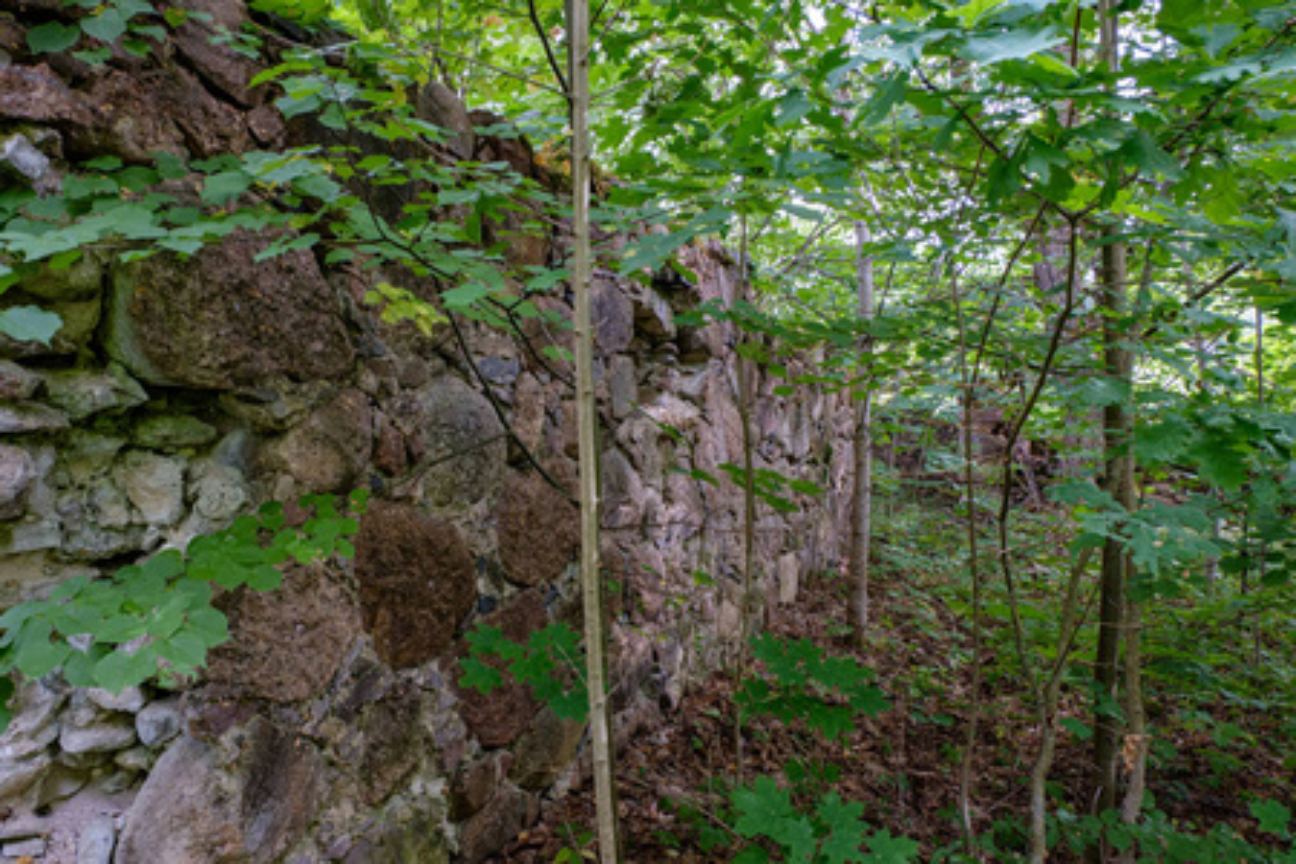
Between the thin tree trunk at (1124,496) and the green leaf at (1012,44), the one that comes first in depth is the green leaf.
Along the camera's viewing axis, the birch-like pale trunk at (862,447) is 4.49 m out.
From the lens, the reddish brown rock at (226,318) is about 1.68 m away.
